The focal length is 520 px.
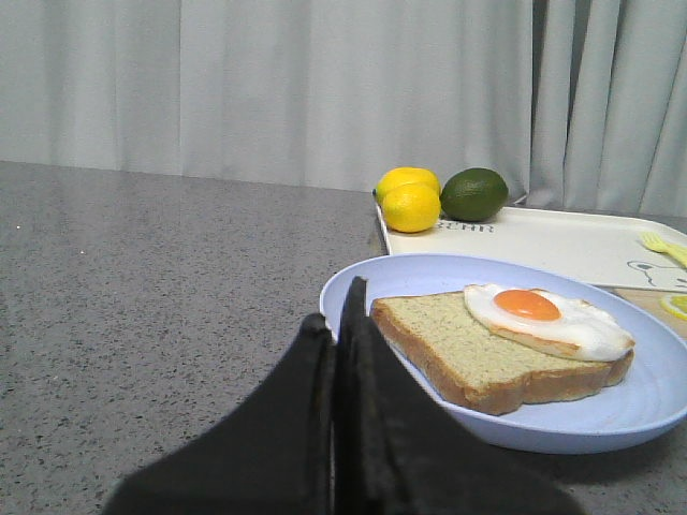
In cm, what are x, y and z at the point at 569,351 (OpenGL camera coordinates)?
(12.7, -6.6, -29.9)

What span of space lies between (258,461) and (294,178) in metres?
0.737

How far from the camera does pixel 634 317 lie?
36.3 centimetres

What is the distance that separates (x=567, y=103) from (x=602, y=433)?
2.091 ft

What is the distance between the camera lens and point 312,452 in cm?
6.6

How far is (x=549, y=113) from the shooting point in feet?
2.499

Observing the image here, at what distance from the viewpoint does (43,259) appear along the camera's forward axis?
440mm

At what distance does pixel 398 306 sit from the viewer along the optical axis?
352 millimetres

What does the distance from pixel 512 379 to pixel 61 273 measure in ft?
1.120

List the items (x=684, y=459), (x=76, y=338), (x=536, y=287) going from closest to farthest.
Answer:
(x=684, y=459) → (x=76, y=338) → (x=536, y=287)

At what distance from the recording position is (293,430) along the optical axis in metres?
0.071

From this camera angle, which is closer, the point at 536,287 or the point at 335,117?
the point at 536,287

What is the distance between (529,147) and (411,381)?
743mm

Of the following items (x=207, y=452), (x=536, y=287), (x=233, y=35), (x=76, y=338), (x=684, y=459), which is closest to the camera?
(x=207, y=452)

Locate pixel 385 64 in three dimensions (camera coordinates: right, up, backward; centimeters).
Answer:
(5.8, 23.6, -73.8)

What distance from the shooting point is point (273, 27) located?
2.349ft

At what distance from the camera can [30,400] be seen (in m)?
0.265

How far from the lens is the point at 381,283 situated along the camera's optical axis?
40.7cm

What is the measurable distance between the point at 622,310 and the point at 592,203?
0.494 metres

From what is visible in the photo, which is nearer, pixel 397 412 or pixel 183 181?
pixel 397 412

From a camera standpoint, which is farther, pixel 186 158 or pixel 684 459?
pixel 186 158

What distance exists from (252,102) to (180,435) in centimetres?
57.3

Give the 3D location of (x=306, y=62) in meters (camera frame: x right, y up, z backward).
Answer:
(-0.053, 0.237, -0.733)
